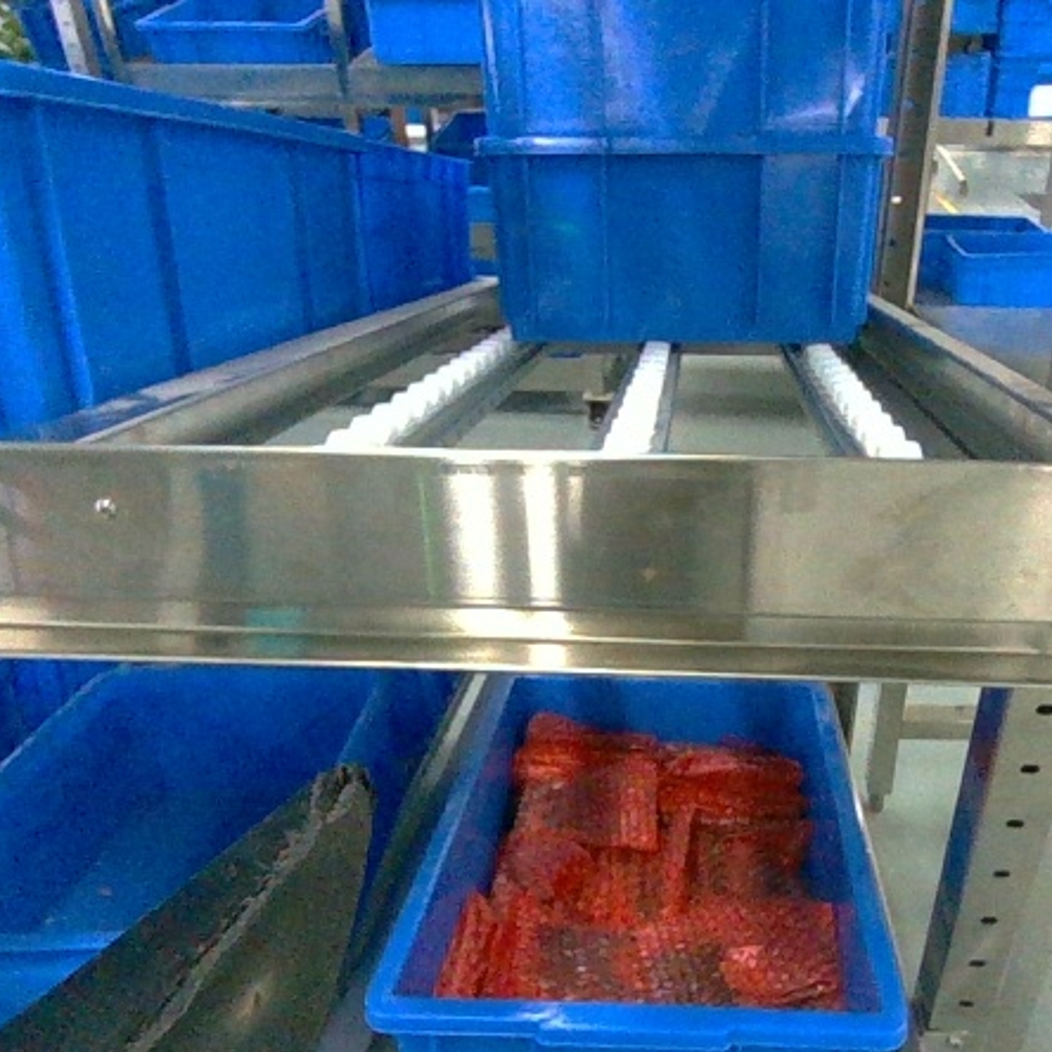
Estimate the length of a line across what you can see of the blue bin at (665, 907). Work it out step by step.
Real size ≈ 34.9 cm
Edges: (406, 907), (882, 907)
Size in the image = 882 - 406 = 476 px
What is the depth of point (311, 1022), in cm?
8.7
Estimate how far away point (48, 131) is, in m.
0.43
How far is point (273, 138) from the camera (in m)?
0.67
